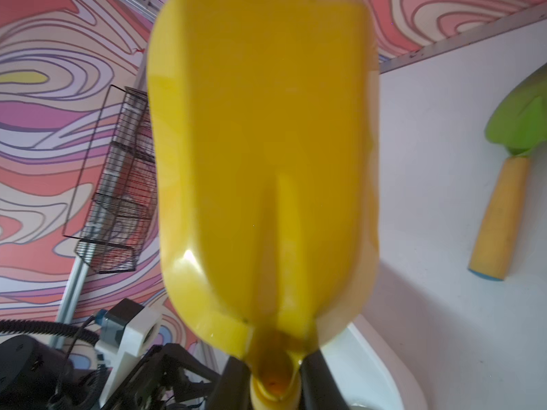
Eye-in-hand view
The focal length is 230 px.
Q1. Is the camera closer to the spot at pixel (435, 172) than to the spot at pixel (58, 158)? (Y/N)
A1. Y.

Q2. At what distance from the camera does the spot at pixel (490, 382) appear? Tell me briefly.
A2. I'd estimate 19.4 cm.

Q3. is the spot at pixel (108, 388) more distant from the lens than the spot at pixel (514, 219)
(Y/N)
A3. Y.

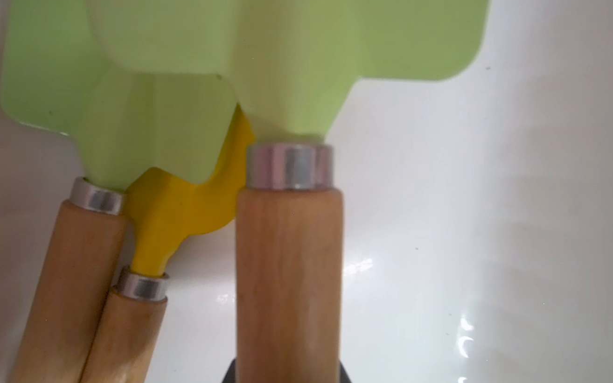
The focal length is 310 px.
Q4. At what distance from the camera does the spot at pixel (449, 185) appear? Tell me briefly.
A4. I'd estimate 15.6 cm.

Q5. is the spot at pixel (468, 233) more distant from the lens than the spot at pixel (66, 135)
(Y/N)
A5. Y.

